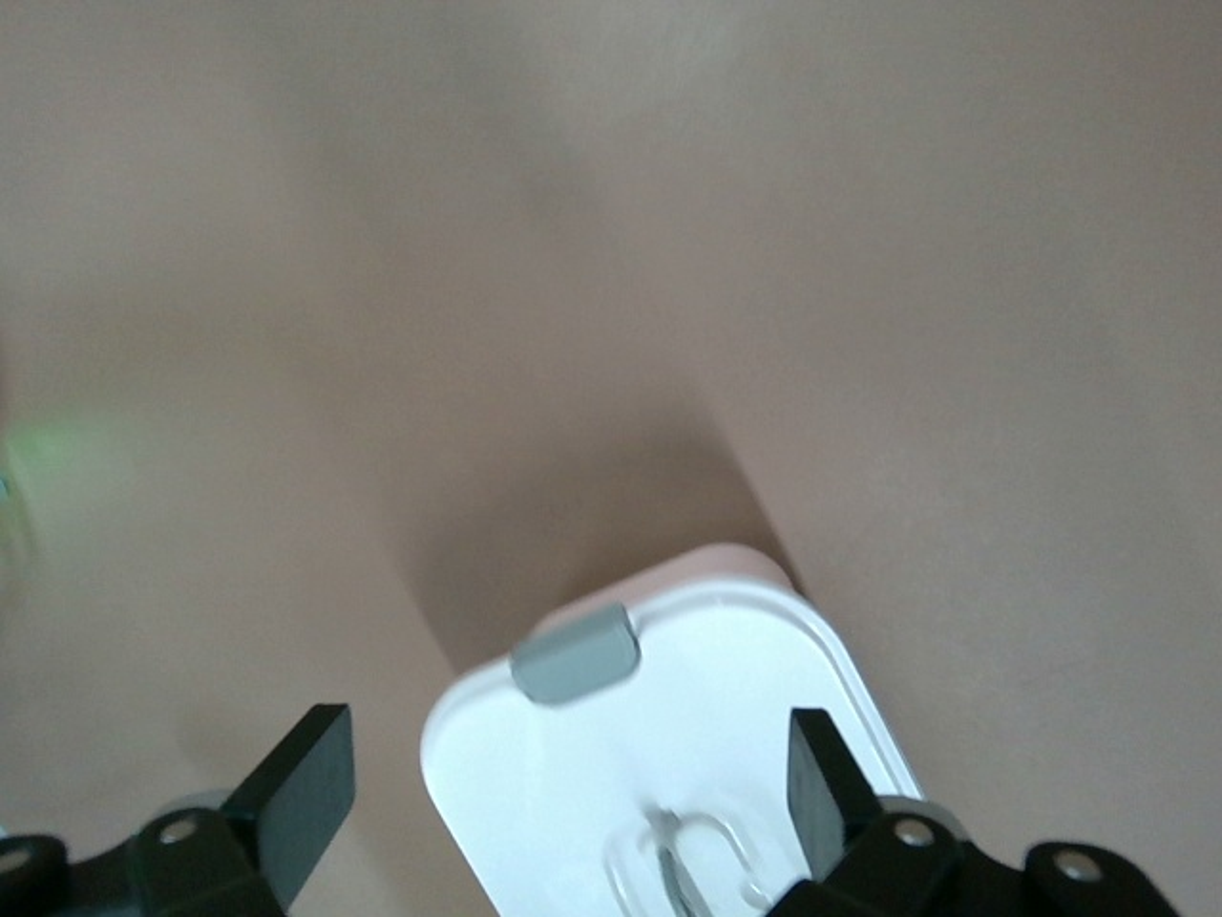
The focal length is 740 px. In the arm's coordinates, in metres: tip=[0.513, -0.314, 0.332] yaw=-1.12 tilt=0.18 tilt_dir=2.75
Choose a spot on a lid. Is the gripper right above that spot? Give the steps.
Lid: at (621, 793)
Where the gripper would land: (670, 454)
Gap right in the picture ≈ -0.015 m
Gap up in the picture ≈ -0.148 m
Picture right, in the arm's axes = (cos(yaw), sin(yaw)) = (cos(-1.12), sin(-1.12)) = (0.436, -0.900)
Picture up, in the arm's axes = (-sin(yaw), cos(yaw)) = (0.900, 0.436)
Move = gap right × picture right + gap up × picture up = -0.015 × (0.436, -0.900) + (-0.148) × (0.900, 0.436) = (-0.140, -0.051) m
Target = tip + move = (0.513, -0.314) + (-0.140, -0.051) = (0.373, -0.365) m
Distance to move = √((-0.140)² + (-0.051)²) = 0.149 m
Lined up (within 0.02 m)? 0.149 ≥ 0.02, so no
